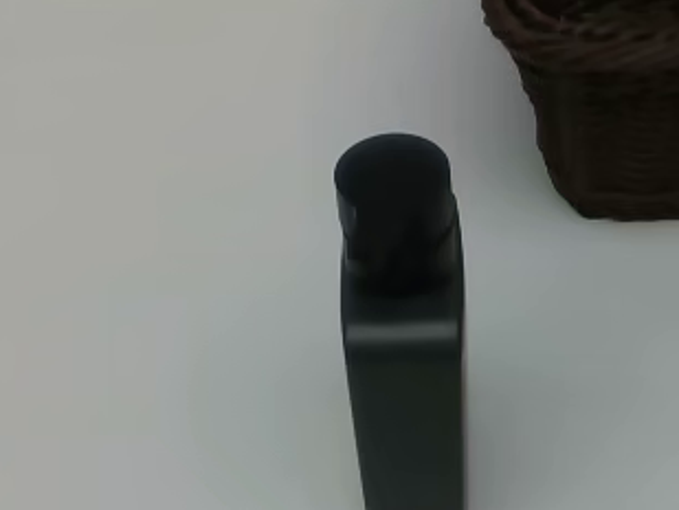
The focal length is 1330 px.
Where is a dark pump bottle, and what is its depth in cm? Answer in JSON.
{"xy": [401, 273], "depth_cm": 35.0}
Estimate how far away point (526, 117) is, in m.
0.576
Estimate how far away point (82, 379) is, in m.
0.485
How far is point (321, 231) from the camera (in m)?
0.533
